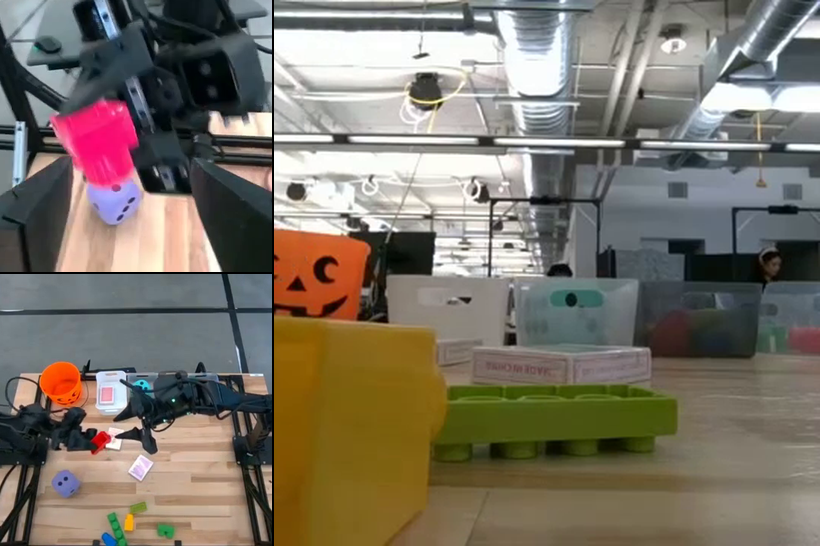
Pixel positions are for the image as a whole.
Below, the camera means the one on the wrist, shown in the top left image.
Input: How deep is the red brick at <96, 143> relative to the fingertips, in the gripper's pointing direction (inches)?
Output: I'd say 1.1 in.
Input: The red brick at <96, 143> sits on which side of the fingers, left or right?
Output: I'm going with left.
